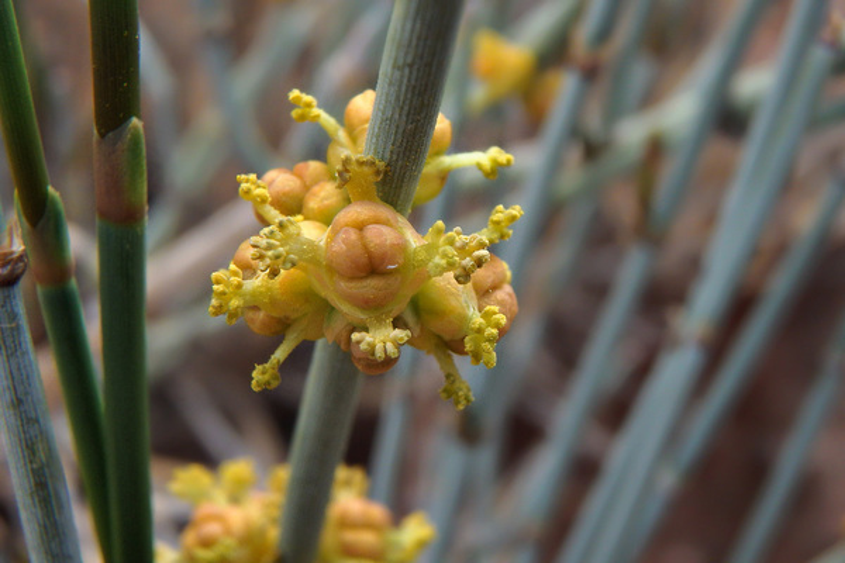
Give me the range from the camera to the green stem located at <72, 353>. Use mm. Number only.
74

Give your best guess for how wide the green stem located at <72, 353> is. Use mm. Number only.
2

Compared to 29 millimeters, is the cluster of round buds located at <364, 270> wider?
No

